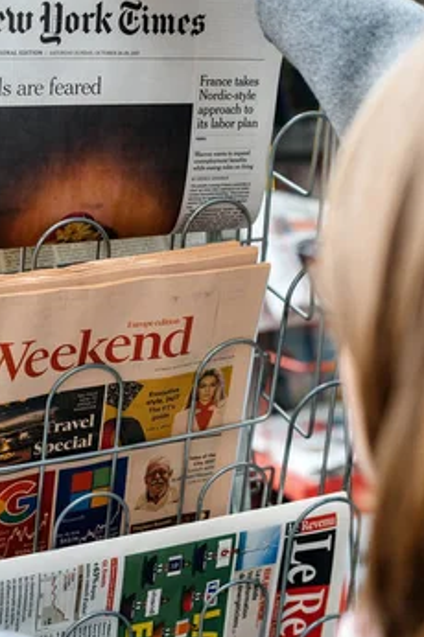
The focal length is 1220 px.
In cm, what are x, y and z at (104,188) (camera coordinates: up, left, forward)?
(8, 7, 76)

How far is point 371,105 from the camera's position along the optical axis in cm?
45

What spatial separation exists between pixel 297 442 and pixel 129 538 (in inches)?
44.1

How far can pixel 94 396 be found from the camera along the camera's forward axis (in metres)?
0.77

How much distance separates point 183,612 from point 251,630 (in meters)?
0.07

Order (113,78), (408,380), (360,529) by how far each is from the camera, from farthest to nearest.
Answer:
(360,529) > (113,78) > (408,380)

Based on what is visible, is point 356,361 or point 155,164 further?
point 155,164

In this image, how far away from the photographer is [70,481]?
786 millimetres

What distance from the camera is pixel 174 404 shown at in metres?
0.81

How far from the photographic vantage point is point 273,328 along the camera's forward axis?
6.33 ft

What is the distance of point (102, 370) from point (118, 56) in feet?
0.64

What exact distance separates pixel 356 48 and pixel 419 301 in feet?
1.18

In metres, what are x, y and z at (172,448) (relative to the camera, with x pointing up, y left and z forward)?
(-0.09, 0.03, 0.82)

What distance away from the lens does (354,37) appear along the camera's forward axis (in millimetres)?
739

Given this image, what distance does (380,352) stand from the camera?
43cm

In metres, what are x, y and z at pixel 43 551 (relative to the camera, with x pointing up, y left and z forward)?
(-0.15, 0.11, 0.78)

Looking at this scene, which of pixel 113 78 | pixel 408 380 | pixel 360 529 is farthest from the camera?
pixel 360 529

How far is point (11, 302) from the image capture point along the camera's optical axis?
71 centimetres

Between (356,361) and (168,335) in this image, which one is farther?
(168,335)

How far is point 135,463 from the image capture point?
0.81m

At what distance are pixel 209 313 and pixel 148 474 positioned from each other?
0.12 meters

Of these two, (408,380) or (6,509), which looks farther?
(6,509)

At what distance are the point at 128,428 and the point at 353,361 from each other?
1.21ft
